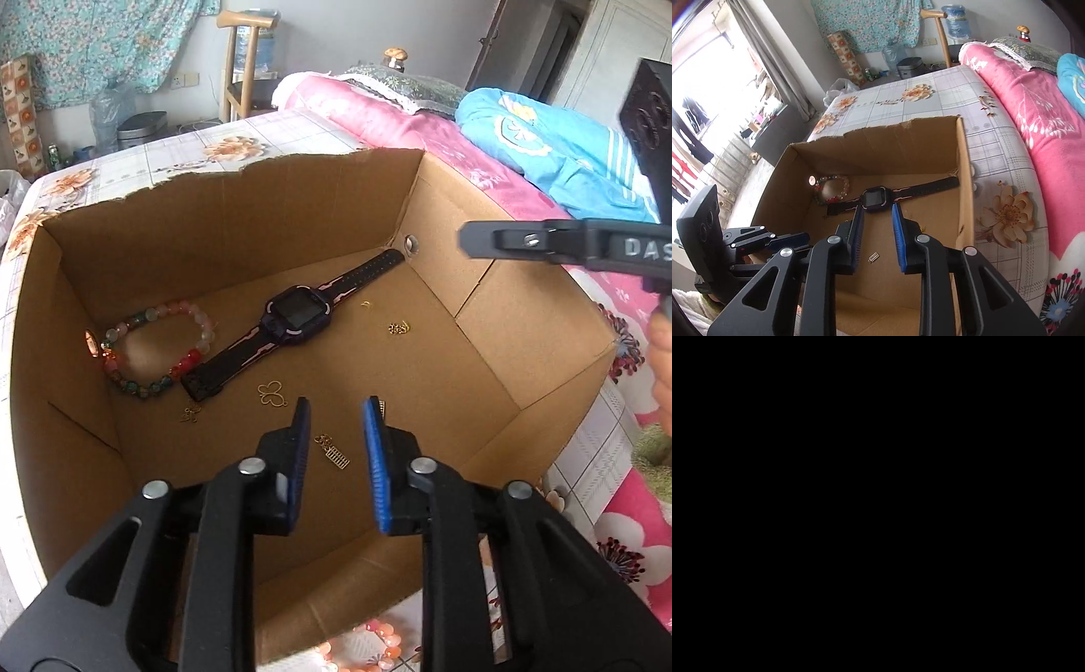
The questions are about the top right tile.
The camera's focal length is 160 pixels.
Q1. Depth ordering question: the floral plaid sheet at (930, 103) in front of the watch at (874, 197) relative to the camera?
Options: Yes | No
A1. No

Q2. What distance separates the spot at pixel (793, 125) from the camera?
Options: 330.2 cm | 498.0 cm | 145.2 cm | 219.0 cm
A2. 145.2 cm

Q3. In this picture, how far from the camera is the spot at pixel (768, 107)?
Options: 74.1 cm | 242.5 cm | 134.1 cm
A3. 134.1 cm

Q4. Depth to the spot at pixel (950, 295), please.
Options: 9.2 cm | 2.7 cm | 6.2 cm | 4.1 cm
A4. 4.1 cm

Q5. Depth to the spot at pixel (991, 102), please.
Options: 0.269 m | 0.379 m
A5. 0.269 m

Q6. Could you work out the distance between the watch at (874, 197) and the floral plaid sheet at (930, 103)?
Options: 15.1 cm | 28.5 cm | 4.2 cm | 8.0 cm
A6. 28.5 cm

